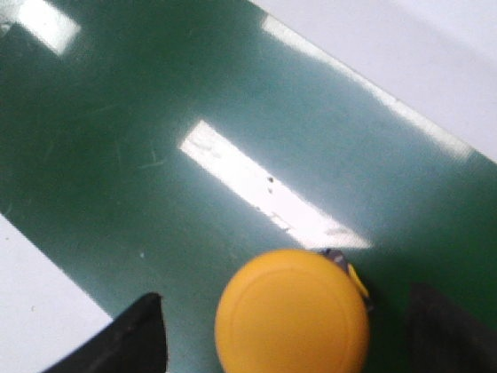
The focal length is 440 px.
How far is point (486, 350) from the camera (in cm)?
8.0
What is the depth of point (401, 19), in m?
0.261
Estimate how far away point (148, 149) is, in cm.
19.8
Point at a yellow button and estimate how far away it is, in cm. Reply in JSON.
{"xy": [293, 320], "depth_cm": 10.6}
